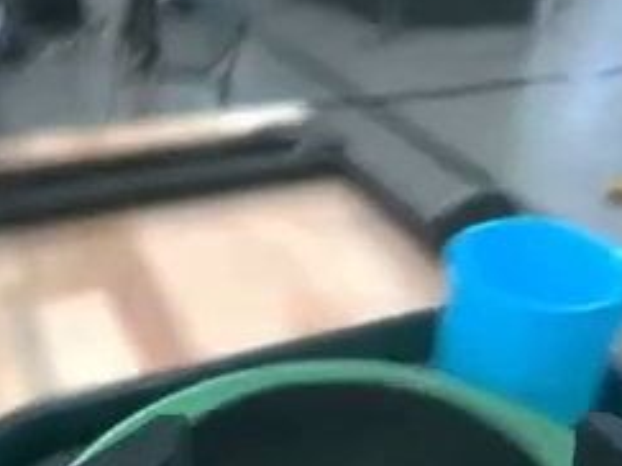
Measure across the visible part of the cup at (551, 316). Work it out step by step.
Real span ≈ 8.8 cm
Opposite edges: (444, 271), (616, 344)
Apparent span = √((616 − 444)² + (344 − 271)²) = 187 px
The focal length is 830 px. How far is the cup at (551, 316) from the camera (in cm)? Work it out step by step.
Distance = focal length × real span ÷ apparent span = 830 × 8.8 ÷ 187 = 39.1 cm
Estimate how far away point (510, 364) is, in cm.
39.3
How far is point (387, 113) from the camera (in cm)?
333.5
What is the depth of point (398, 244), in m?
0.61
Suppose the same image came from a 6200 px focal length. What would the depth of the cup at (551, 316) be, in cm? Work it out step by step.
Distance = focal length × real span ÷ apparent span = 6200 × 8.8 ÷ 187 = 291.8 cm
